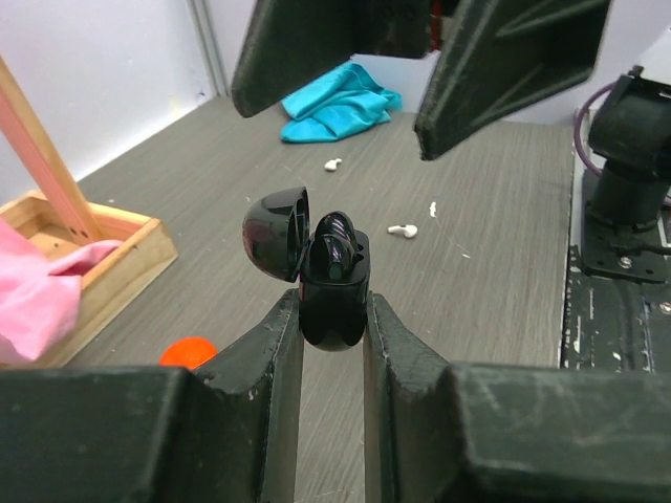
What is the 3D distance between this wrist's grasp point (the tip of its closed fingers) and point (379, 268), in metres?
0.287

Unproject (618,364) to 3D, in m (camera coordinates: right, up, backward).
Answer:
(0.224, -0.087, -0.323)

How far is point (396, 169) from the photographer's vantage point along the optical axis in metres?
0.583

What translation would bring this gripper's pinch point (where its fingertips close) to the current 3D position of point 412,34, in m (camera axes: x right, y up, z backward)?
(0.035, 0.111, -0.024)

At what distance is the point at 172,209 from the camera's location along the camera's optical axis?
0.559 m

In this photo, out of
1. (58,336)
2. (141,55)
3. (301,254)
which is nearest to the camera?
(301,254)

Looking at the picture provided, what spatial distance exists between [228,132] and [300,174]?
0.225 meters

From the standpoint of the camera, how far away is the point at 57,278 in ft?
1.197

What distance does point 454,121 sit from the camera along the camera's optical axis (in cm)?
10.7

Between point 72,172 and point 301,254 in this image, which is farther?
point 72,172

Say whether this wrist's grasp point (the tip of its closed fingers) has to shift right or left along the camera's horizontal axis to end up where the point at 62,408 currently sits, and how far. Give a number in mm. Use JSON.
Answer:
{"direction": "left", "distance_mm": 19}

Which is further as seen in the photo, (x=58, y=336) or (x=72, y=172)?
(x=72, y=172)

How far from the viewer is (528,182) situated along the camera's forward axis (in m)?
0.529

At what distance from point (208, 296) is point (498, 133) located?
0.498 metres

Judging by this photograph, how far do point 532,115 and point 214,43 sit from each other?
2.136ft

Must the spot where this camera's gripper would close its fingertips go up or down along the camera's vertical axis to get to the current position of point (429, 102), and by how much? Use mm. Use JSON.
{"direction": "up", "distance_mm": 56}

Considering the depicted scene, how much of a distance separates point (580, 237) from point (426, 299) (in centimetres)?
19.4

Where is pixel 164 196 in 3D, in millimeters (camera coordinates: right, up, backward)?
(-246, 83, -586)

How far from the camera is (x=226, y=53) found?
0.874 meters

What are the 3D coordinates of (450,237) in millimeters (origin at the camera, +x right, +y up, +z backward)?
(128, 19, -459)

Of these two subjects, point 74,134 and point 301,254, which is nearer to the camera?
point 301,254

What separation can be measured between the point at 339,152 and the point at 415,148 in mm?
117

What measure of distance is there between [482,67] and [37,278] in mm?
401

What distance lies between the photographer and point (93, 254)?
411mm

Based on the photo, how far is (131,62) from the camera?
28.52 inches

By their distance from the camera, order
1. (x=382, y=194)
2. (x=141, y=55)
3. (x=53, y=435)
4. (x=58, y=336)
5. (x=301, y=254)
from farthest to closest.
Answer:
1. (x=141, y=55)
2. (x=382, y=194)
3. (x=58, y=336)
4. (x=301, y=254)
5. (x=53, y=435)

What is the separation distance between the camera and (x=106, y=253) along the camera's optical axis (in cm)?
42.2
